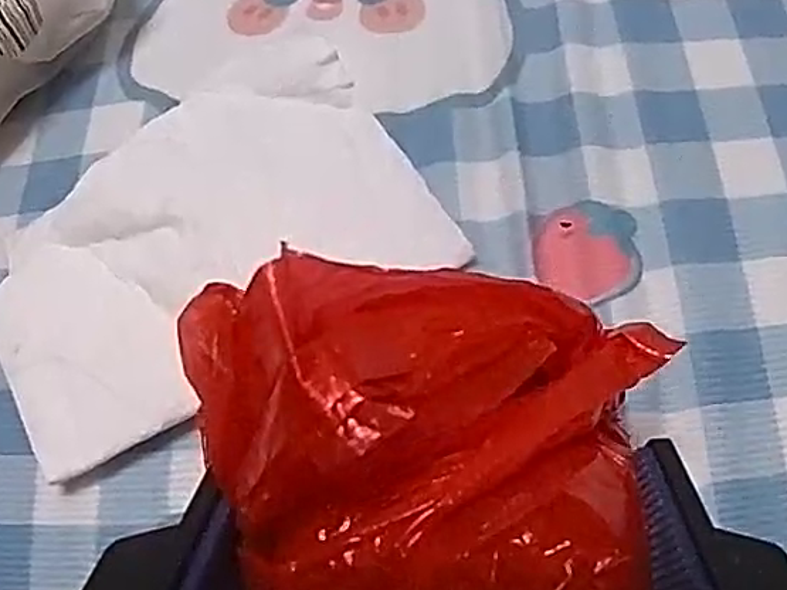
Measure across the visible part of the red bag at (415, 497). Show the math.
Actual size: about 5.1 cm
Endpoints: (216, 479), (639, 518)
Size in the image = sqrt((639 - 216)^2 + (518 - 479)^2) = 425 px
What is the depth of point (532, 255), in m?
0.174
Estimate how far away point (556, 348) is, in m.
0.106
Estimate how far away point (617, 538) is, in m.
0.093
